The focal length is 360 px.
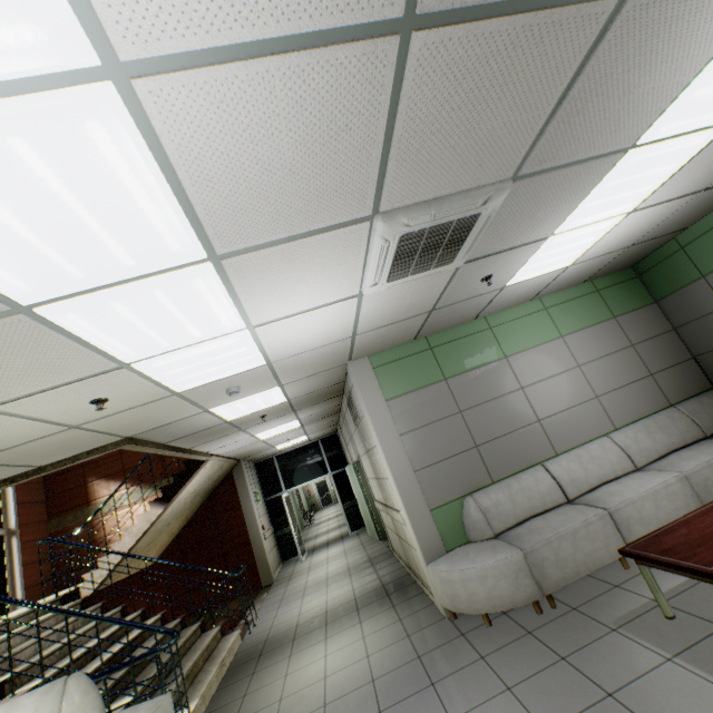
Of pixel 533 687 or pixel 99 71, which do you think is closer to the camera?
pixel 99 71

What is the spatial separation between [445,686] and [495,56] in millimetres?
4352

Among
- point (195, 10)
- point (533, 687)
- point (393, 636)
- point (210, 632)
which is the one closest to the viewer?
point (195, 10)

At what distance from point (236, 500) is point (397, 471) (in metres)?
6.96

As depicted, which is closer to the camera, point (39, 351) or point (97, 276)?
point (97, 276)

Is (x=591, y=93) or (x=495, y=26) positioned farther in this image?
(x=591, y=93)

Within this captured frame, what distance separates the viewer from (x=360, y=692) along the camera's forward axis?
11.1ft

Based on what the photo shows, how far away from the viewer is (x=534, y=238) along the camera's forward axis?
3434mm

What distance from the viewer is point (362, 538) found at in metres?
10.4

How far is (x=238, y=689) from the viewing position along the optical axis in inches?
173

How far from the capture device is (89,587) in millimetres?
6730

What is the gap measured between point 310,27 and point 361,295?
2.13 m

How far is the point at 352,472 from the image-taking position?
32.6 feet

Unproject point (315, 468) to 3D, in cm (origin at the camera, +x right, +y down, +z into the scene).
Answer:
(-139, 382, 1215)

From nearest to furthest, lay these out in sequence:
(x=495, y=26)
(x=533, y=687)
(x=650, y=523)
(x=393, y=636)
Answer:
(x=495, y=26) → (x=533, y=687) → (x=650, y=523) → (x=393, y=636)

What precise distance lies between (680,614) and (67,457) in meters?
6.34

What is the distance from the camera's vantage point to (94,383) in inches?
114

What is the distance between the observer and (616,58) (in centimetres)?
177

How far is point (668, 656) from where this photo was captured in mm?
2461

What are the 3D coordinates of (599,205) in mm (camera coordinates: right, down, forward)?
(2239, -1389, 3279)

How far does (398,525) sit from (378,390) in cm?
235

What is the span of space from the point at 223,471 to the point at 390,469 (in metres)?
6.38

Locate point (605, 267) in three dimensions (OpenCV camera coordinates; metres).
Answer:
(3.77, -1.34, 5.39)
